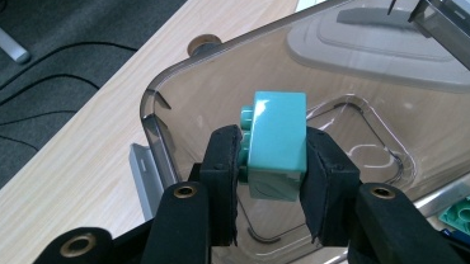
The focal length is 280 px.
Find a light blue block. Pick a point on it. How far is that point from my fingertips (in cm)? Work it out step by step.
Where the fingertips would meet: at (268, 154), depth ≈ 11.4 cm
Light blue block: at (273, 119), depth ≈ 10.2 cm
Forward = object depth - fingertip depth = 10.2 - 11.4 = -1.2 cm
Right of the fingertips ≈ 0.1 cm
Down from the fingertips ≈ -1.3 cm
Total distance = sqrt(forward^2 + right^2 + down^2) = sqrt((-1.2)^2 + 0.1^2 + (-1.3)^2) = 1.8 cm
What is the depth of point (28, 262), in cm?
28.3
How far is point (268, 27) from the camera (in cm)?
21.5
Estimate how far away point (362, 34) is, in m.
0.261
